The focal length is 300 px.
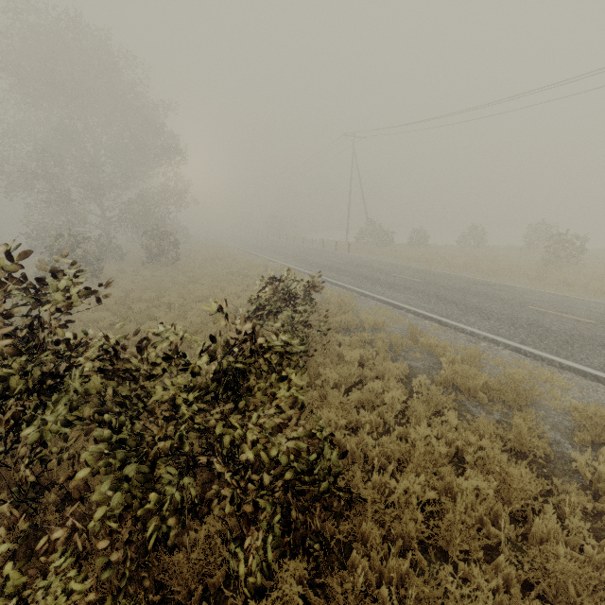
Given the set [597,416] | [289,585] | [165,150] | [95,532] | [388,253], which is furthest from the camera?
[165,150]

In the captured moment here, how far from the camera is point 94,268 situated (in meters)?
17.6

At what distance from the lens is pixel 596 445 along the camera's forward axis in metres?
5.20

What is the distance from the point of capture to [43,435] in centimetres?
295

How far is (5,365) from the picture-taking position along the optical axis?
123 inches

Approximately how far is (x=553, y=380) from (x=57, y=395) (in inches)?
369

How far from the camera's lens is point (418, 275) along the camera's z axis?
1745 centimetres

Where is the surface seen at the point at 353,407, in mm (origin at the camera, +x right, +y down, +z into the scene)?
(1061, 2212, 6348)

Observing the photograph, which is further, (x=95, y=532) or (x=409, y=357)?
(x=409, y=357)

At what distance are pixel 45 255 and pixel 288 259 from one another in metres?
15.3

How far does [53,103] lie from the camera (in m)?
21.4

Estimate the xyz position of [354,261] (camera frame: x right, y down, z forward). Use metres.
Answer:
(3.87, -3.09, 22.75)

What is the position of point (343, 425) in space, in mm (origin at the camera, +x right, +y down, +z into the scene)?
(741, 2222, 5449)

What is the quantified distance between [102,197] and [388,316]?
26532 millimetres

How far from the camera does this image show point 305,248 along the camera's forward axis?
104 ft

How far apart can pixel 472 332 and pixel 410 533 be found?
7.53m

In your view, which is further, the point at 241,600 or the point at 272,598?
the point at 241,600

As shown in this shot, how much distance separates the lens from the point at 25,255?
3.27 meters

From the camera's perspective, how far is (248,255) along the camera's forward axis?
2888 centimetres

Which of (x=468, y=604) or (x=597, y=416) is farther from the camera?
(x=597, y=416)

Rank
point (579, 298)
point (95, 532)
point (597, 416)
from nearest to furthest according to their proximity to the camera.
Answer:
point (95, 532) → point (597, 416) → point (579, 298)

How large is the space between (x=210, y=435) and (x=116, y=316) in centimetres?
999
